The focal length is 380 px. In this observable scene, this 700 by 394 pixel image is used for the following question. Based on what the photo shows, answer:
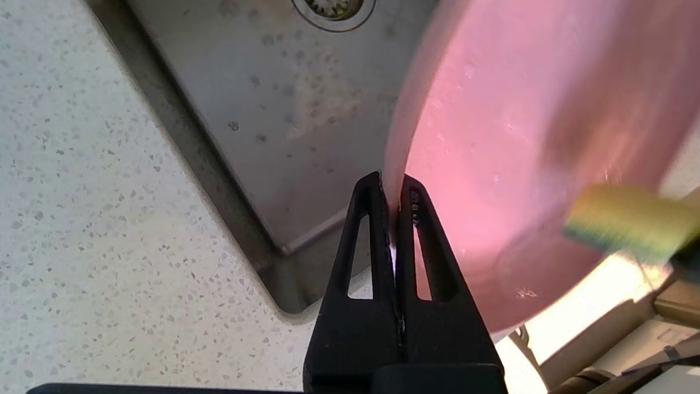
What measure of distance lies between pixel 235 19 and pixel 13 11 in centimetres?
27.7

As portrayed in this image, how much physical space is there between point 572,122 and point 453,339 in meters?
0.151

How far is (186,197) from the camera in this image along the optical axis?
9.58 inches

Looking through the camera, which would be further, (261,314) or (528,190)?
(261,314)

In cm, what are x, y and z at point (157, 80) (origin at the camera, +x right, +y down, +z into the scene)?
(-22.6, -13.8, 44.1)

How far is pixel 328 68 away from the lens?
50.0cm

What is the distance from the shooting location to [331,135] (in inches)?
19.40

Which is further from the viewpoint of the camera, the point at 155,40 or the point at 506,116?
the point at 155,40

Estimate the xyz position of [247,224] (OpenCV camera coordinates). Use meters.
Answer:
(-0.123, 0.033, 0.453)

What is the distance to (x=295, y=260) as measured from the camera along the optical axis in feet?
1.518

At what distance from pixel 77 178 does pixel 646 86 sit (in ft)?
1.042

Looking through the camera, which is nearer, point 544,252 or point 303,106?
point 544,252

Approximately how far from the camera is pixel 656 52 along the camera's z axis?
173 millimetres

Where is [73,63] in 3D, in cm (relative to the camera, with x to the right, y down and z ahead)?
(-17.3, -8.4, 23.3)

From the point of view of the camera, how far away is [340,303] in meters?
0.081

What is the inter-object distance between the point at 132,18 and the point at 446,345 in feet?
1.701

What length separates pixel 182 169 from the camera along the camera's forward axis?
245mm

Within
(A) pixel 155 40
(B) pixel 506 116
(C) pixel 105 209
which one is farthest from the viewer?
(A) pixel 155 40

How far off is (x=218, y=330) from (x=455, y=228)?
0.168 metres

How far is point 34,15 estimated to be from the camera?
0.230 metres

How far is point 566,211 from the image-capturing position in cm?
20.0

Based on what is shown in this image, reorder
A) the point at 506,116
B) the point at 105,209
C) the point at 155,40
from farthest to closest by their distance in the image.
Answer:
the point at 155,40 > the point at 105,209 > the point at 506,116

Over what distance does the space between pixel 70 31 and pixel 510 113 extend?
26.4 cm
